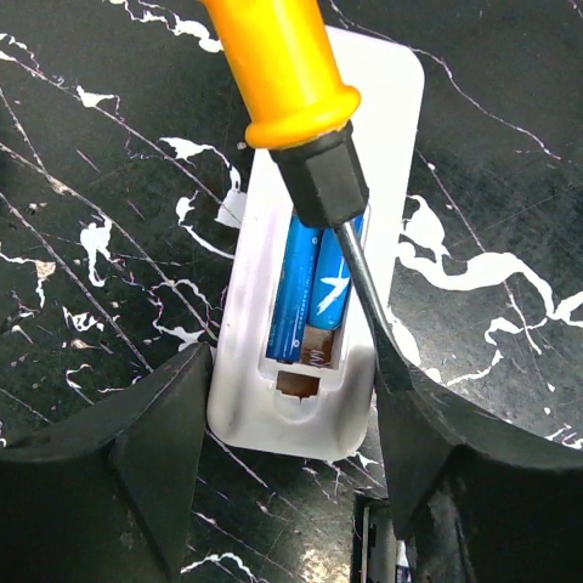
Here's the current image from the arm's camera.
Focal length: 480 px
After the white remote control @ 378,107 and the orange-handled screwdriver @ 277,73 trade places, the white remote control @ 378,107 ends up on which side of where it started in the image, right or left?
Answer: left
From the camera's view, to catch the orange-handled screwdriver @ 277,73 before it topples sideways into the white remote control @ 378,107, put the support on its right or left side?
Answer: right
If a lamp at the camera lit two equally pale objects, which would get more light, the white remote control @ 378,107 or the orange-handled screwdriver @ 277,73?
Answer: the orange-handled screwdriver
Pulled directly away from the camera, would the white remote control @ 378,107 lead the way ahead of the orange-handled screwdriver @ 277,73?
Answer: yes
